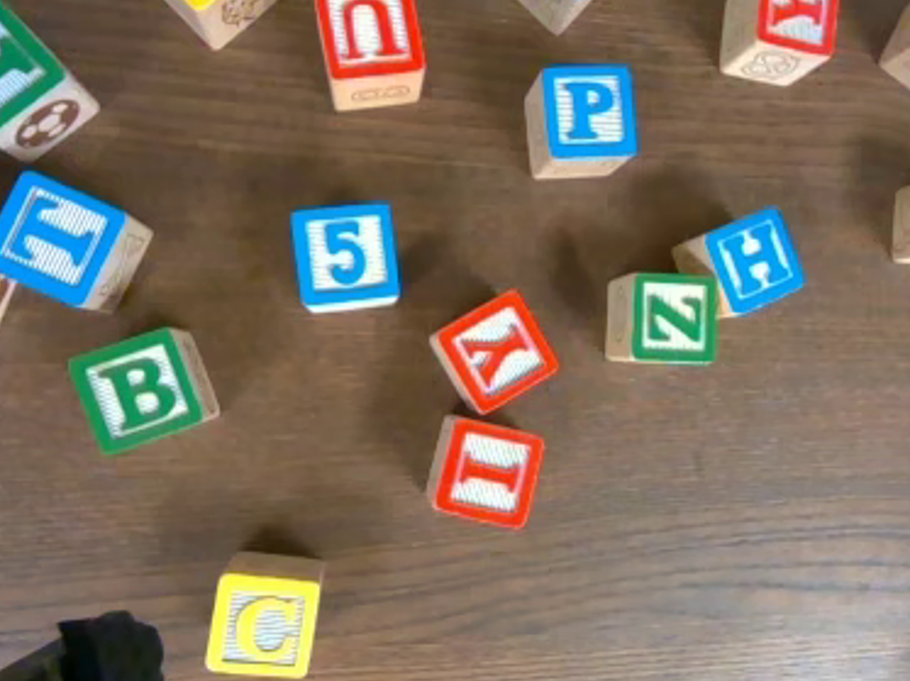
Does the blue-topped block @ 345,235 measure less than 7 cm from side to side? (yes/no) Yes.
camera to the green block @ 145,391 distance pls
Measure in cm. 23.2 cm.
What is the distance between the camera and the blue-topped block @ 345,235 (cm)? 24.5 cm.
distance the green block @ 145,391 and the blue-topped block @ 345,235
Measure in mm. 75 mm.
